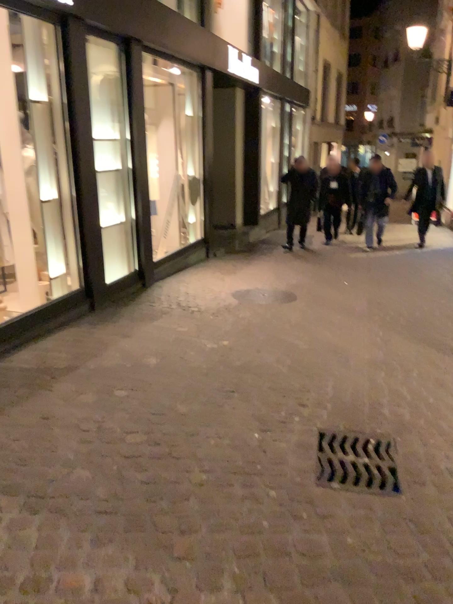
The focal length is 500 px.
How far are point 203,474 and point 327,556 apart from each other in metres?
0.67

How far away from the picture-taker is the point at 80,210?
4.44 meters

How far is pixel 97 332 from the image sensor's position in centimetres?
404

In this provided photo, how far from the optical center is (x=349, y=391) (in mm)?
3098

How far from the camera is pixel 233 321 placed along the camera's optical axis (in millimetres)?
4441

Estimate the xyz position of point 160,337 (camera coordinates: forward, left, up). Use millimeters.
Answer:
(3990, 519, -335)

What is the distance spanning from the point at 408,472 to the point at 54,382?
2.10 meters

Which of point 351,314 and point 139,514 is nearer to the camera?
point 139,514

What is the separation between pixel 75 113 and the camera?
14.0ft

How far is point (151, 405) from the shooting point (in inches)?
113

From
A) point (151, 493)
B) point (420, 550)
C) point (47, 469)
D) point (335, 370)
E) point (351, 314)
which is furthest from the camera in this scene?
point (351, 314)

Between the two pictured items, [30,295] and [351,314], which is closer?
[30,295]

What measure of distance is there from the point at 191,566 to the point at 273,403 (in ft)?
4.31

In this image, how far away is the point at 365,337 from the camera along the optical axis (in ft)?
13.5

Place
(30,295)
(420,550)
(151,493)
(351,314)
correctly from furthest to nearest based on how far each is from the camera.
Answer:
(351,314) → (30,295) → (151,493) → (420,550)

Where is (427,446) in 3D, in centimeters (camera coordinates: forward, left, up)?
(252, -102, -76)

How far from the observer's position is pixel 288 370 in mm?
3406

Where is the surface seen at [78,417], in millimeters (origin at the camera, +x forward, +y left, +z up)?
(2703, 798, -661)

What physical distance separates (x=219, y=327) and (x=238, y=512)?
234 cm

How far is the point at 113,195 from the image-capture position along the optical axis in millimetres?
4789

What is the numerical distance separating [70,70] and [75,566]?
3.84 m

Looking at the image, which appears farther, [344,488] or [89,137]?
[89,137]

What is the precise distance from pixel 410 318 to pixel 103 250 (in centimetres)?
297
